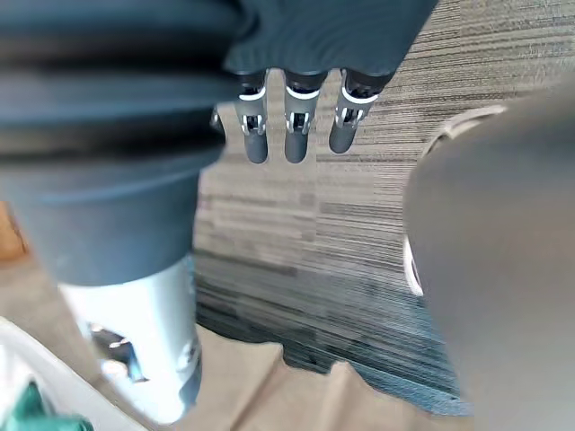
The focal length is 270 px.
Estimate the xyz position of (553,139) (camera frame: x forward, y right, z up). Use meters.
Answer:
(0.146, 0.150, 0.047)

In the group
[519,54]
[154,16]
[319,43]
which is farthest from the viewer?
[519,54]

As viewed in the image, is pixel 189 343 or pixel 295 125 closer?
pixel 189 343

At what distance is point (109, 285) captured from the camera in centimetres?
6.6

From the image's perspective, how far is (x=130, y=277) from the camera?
0.066m

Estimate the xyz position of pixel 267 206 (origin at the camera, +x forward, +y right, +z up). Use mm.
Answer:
(734, -35, 51)

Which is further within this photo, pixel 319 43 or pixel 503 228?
pixel 503 228

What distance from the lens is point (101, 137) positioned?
0.049 meters

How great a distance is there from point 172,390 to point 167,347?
0.019m

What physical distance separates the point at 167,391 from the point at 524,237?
0.182 m

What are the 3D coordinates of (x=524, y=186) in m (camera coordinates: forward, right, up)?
(0.150, 0.135, 0.022)

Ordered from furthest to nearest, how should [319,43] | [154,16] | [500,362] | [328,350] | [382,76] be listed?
[328,350] > [500,362] > [382,76] > [319,43] > [154,16]

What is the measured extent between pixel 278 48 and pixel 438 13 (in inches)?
22.25

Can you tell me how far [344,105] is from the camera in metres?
0.132

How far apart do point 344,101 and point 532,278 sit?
0.133 meters

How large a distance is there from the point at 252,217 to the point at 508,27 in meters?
0.625

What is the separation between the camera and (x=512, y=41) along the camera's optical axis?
411 mm

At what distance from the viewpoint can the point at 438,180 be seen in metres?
0.188

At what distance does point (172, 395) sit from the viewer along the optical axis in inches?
3.43

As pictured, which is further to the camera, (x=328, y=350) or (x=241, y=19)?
(x=328, y=350)

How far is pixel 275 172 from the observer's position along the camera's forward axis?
2.292 ft

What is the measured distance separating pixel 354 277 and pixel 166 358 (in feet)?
1.986

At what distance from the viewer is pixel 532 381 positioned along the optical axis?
0.453ft
